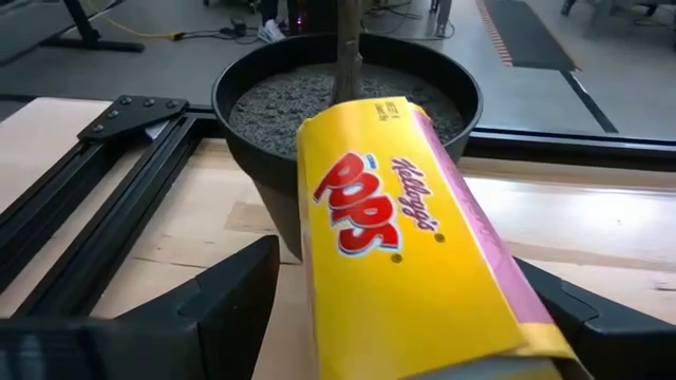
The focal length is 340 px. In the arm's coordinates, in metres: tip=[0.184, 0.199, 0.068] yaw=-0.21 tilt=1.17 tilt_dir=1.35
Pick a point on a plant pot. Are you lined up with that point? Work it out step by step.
Plant pot: at (277, 182)
Where the gripper would land if lowered straight down: (371, 252)
Offset right in the picture ≈ -0.035 m
Offset up in the picture ≈ 0.034 m
Picture right, in the arm's axes = (cos(yaw), sin(yaw)) = (cos(-0.21), sin(-0.21)) = (0.978, -0.208)
Picture up, in the arm's axes = (-sin(yaw), cos(yaw)) = (0.208, 0.978)
Move = offset right · picture right + offset up · picture up = -0.035 · (0.978, -0.208) + 0.034 · (0.208, 0.978) = (-0.027, 0.041) m
Goal = tip + move = (0.184, 0.199) + (-0.027, 0.041) = (0.157, 0.240) m
Length of the move = √((-0.027)² + 0.041²) = 0.049 m
Lined up (within 0.02 m)? 0.049 ≥ 0.02, so no
